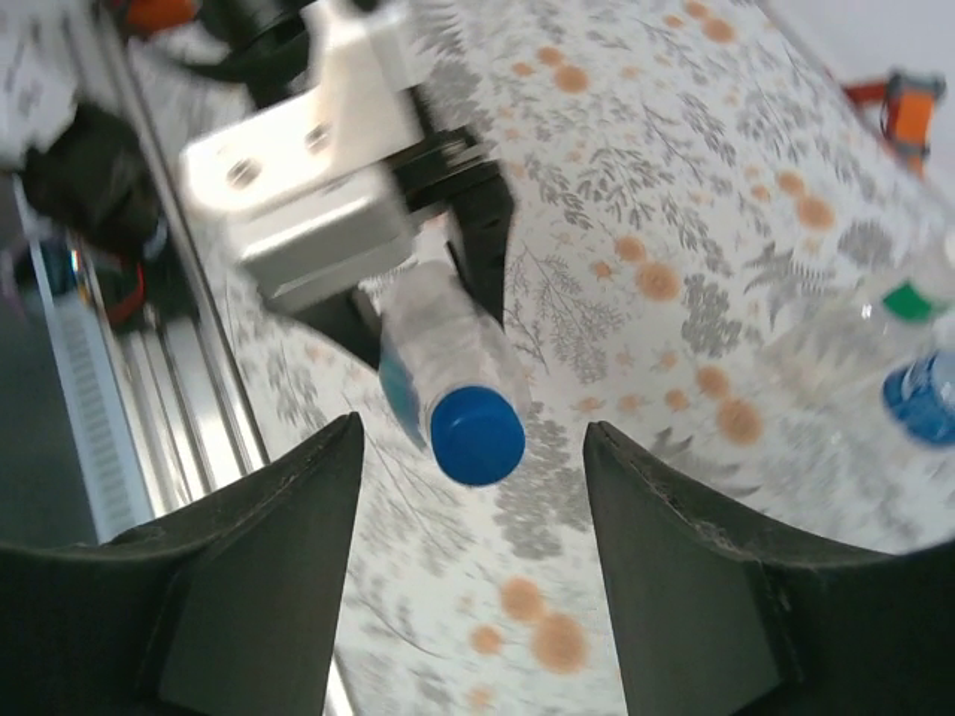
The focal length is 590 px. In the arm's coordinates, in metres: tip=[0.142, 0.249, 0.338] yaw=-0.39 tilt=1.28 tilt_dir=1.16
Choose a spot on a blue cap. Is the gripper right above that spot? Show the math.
Blue cap: at (479, 443)
Going straight down, the gripper lands at: (468, 469)
Error right in the image ≈ 0.004 m
Error up in the image ≈ 0.007 m
Image right, in the arm's axes = (cos(yaw), sin(yaw)) = (cos(-0.39), sin(-0.39)) = (0.925, -0.380)
Image up, in the arm's axes = (-sin(yaw), cos(yaw)) = (0.380, 0.925)
Move = error right * image right + error up * image up = 0.004 * (0.925, -0.380) + 0.007 * (0.380, 0.925) = (0.006, 0.005) m
New position = tip + move = (0.142, 0.249) + (0.006, 0.005) = (0.148, 0.254) m
Length of the move = sqrt(0.006^2 + 0.005^2) = 0.008 m
Lined up (within 0.02 m)? 0.008 < 0.02, so yes
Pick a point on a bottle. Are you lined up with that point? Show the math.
Bottle: at (449, 372)
Going straight down, the gripper lands at: (468, 469)
Error right in the image ≈ -0.006 m
Error up in the image ≈ 0.038 m
Image right, in the arm's axes = (cos(yaw), sin(yaw)) = (cos(-0.39), sin(-0.39)) = (0.925, -0.380)
Image up, in the arm's axes = (-sin(yaw), cos(yaw)) = (0.380, 0.925)
Move = error right * image right + error up * image up = -0.006 * (0.925, -0.380) + 0.038 * (0.380, 0.925) = (0.009, 0.037) m
New position = tip + move = (0.142, 0.249) + (0.009, 0.037) = (0.151, 0.286) m
Length of the move = sqrt(0.009^2 + 0.037^2) = 0.038 m
Lined up (within 0.02 m)? 0.038 >= 0.02, so no
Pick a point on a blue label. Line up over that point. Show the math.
Blue label: at (916, 391)
Going straight down, the gripper lands at: (468, 469)
Error right in the image ≈ 0.323 m
Error up in the image ≈ 0.100 m
Image right, in the arm's axes = (cos(yaw), sin(yaw)) = (cos(-0.39), sin(-0.39)) = (0.925, -0.380)
Image up, in the arm's axes = (-sin(yaw), cos(yaw)) = (0.380, 0.925)
Move = error right * image right + error up * image up = 0.323 * (0.925, -0.380) + 0.100 * (0.380, 0.925) = (0.337, -0.030) m
New position = tip + move = (0.142, 0.249) + (0.337, -0.030) = (0.479, 0.219) m
Length of the move = sqrt(0.337^2 + (-0.030)^2) = 0.338 m
Lined up before the move (within 0.02 m)? 0.338 >= 0.02, so no
